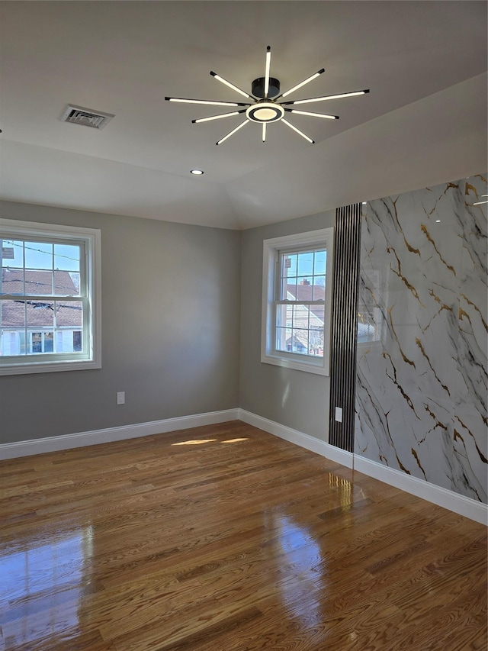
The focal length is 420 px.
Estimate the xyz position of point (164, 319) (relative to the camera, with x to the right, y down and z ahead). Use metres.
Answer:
(-0.87, -0.07, 4.53)

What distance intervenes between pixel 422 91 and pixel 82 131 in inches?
84.5

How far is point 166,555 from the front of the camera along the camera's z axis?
7.79 ft

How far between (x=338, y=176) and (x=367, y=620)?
2905mm

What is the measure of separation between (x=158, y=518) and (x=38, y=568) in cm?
76

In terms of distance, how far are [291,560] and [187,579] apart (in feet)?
1.91

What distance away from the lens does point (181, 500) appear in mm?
3043

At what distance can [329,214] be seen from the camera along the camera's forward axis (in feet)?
12.7

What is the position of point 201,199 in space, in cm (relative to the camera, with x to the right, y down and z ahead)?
(-44, -129, 429)

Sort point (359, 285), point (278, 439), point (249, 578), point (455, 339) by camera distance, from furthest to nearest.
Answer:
point (278, 439), point (359, 285), point (455, 339), point (249, 578)

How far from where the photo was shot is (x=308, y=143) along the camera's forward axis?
302 cm

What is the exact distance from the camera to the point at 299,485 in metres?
3.30

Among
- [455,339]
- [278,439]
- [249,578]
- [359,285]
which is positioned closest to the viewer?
[249,578]

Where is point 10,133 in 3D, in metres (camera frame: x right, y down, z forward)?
(-1.63, -1.33, 2.90)

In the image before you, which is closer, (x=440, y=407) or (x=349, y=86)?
(x=349, y=86)

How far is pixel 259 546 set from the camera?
2463mm

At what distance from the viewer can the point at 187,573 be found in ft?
7.27

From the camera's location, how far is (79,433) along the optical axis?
4070 millimetres

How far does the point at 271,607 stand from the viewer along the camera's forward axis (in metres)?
1.96

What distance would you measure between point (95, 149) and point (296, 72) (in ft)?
5.87

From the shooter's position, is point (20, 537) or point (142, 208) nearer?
point (20, 537)

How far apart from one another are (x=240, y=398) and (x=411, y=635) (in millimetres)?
3440
